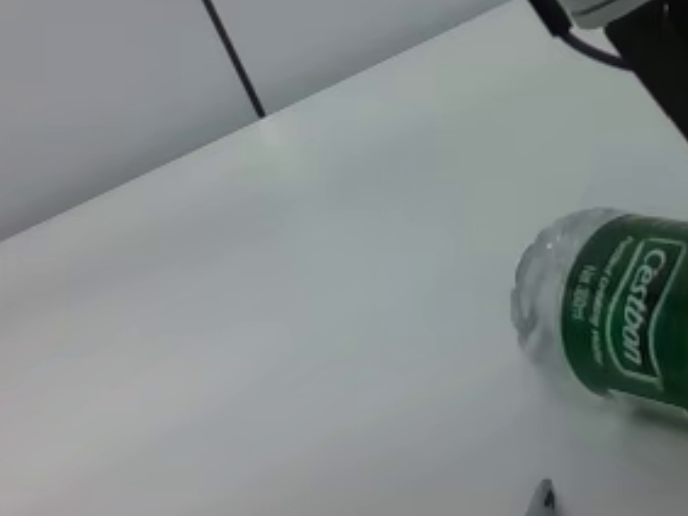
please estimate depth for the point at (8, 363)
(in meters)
0.690 m
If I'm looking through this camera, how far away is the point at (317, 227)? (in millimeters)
683 mm
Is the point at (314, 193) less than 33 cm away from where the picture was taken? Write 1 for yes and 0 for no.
0
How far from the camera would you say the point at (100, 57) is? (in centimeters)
81.6 cm
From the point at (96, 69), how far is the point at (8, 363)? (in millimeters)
196 mm
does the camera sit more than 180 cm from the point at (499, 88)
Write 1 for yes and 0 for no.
0
